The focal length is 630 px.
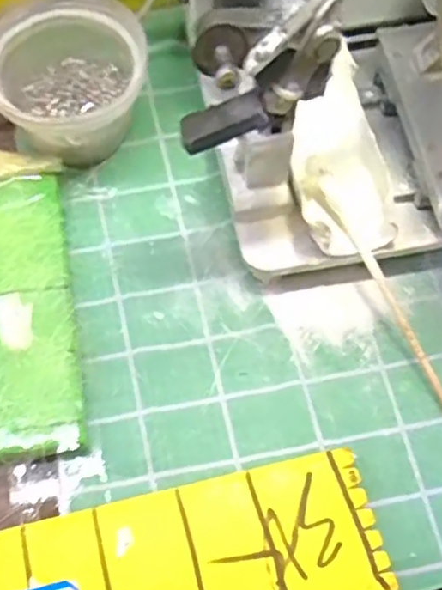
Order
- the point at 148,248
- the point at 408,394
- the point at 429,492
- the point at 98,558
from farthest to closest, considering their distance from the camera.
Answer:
1. the point at 148,248
2. the point at 408,394
3. the point at 429,492
4. the point at 98,558

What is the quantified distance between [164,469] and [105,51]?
0.278 meters

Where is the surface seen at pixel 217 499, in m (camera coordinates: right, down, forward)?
(-0.002, 0.105, 0.309)

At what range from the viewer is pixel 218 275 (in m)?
0.401

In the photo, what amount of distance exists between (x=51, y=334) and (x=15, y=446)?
0.225 ft

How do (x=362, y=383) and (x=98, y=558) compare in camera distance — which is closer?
(x=98, y=558)

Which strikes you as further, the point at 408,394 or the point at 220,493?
the point at 408,394

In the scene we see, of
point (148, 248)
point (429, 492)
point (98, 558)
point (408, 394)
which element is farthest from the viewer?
point (148, 248)

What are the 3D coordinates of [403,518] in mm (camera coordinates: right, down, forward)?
(97, 118, 319)

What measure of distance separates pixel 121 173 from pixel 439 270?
212 millimetres

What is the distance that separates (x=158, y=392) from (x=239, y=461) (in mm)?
61

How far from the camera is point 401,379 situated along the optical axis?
367 mm

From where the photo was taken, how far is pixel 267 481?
1.034ft

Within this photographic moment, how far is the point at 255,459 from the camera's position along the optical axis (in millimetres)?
334

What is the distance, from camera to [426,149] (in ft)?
1.311

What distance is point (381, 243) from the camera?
386 millimetres

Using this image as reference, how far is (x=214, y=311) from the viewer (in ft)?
1.268

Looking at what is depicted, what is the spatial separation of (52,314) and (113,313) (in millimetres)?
36

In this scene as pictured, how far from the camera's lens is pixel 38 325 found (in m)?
0.362

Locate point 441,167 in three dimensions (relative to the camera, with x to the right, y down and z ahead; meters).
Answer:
(0.124, -0.066, 0.394)

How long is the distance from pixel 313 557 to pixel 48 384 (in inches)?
6.70

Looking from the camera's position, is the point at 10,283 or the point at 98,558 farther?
the point at 10,283

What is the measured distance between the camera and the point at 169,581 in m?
0.286
